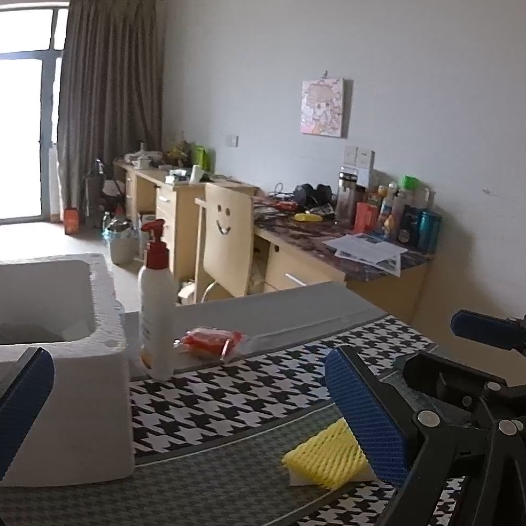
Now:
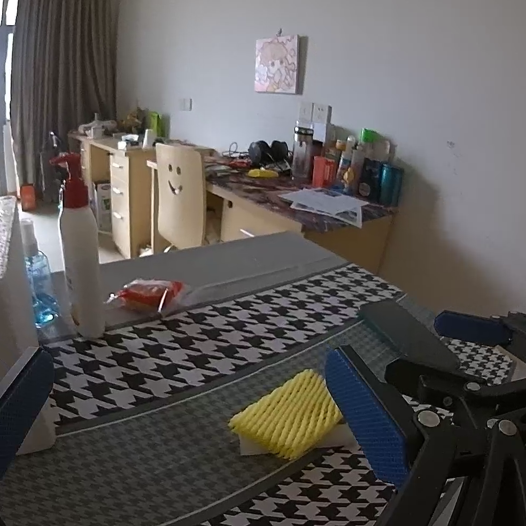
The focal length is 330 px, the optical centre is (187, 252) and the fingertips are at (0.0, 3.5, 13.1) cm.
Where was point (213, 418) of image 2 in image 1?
[268, 454]
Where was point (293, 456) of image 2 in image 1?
[333, 487]
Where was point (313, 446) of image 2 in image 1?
[350, 479]
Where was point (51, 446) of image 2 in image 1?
[129, 475]
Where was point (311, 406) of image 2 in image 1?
[349, 447]
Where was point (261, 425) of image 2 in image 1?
[309, 462]
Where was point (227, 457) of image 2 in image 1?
[279, 487]
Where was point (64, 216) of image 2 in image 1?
[148, 275]
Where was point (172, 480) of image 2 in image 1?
[234, 505]
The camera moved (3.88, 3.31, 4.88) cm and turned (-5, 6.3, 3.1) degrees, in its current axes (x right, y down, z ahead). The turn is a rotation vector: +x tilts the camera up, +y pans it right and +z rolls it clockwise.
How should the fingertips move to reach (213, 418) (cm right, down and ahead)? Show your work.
Match in image 1: (268, 454)
Lens distortion: too large to triangulate
Estimated depth ≈ 26.7 cm
Right of the camera ≈ 2.3 cm
Down from the camera ≈ 14.8 cm
Offset = (right, down, depth) − fingertips = (2.3, 14.8, 26.7) − (0.0, 3.5, 13.1) = (2.3, 11.3, 13.6) cm
If I closed now, would that point be between the fingertips? no
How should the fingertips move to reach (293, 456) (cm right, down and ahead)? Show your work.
Match in image 1: (333, 487)
Lens distortion: too large to triangulate
Estimated depth ≈ 19.6 cm
Right of the camera ≈ 7.6 cm
Down from the camera ≈ 14.7 cm
Offset = (right, down, depth) − fingertips = (7.6, 14.7, 19.6) − (0.0, 3.5, 13.1) = (7.6, 11.2, 6.5) cm
If I closed now, would that point be between the fingertips? no
